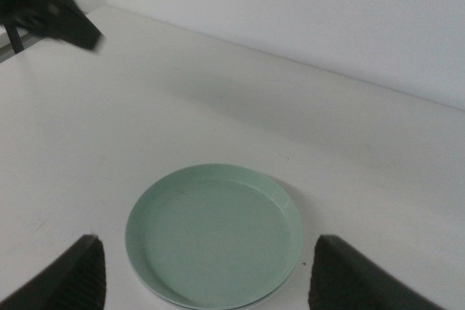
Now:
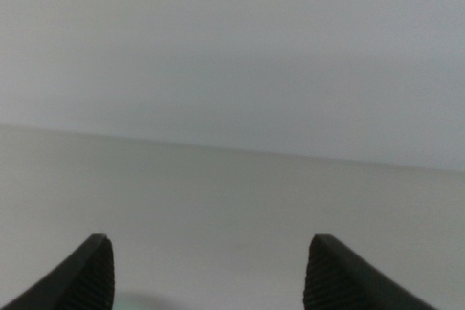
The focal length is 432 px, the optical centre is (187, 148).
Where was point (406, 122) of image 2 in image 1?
out of view
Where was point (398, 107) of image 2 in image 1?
out of view
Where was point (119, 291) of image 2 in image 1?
[258, 165]
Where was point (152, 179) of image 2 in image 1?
[310, 84]
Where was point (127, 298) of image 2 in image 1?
[265, 173]
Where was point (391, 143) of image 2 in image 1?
out of view
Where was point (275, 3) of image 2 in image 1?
out of view
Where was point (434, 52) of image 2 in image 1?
out of view
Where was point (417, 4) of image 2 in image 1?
out of view
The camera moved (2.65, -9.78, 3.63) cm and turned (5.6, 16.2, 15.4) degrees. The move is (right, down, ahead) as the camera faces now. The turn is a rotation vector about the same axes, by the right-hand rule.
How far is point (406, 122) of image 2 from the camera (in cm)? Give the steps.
Same point in image 1: out of view, so can't triangulate
Estimated depth ~ 59.1 cm
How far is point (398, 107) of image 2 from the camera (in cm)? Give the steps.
Same point in image 1: out of view, so can't triangulate
Estimated depth ~ 58.0 cm
